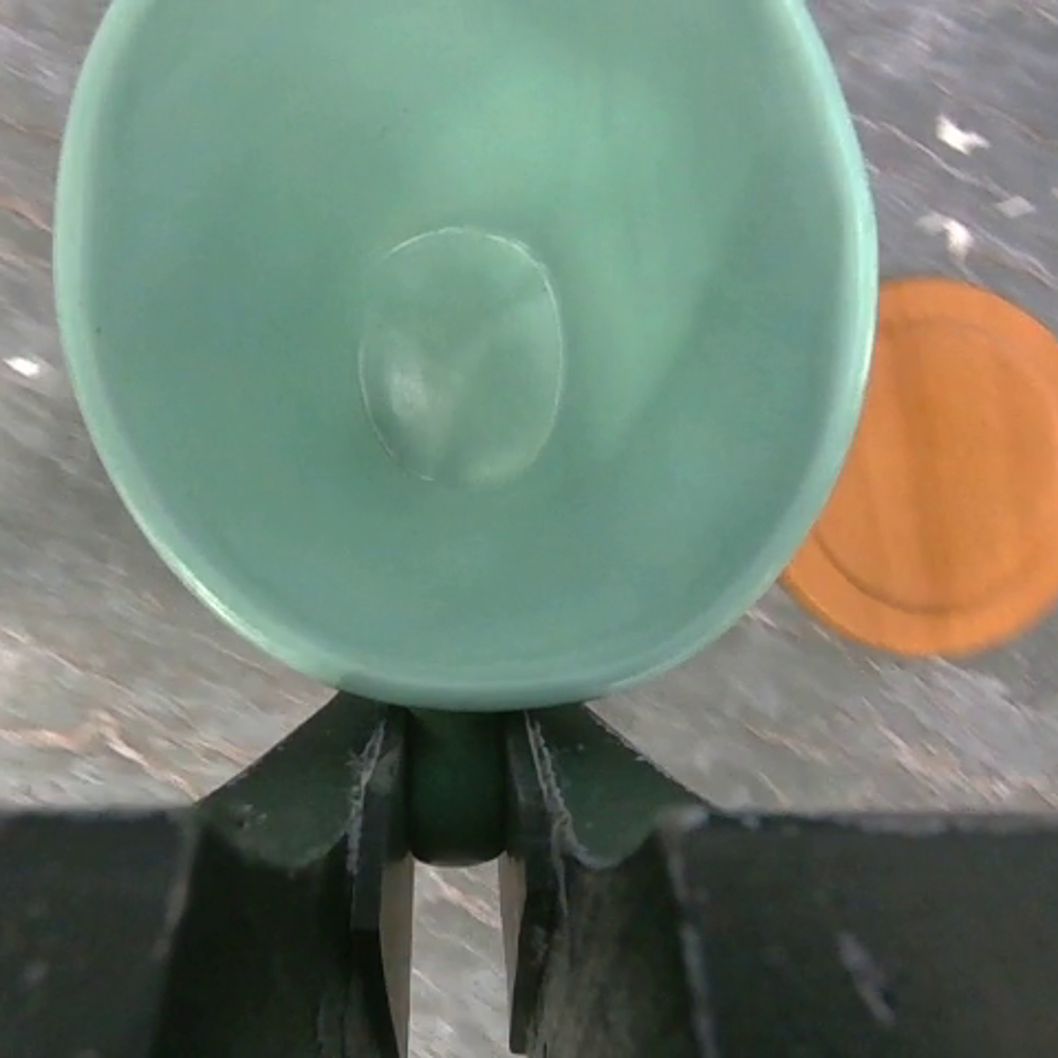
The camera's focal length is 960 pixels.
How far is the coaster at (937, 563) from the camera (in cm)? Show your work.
Real size: about 8.8 cm
Edges: (905, 654), (1025, 313)
Apparent size = sqrt((1025 - 905)^2 + (654 - 313)^2) = 361 px
Depth = focal length * real size / apparent size = 960 * 8.8 / 361 = 23.4 cm
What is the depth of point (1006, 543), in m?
0.228
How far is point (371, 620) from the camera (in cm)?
10.7
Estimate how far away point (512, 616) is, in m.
0.112
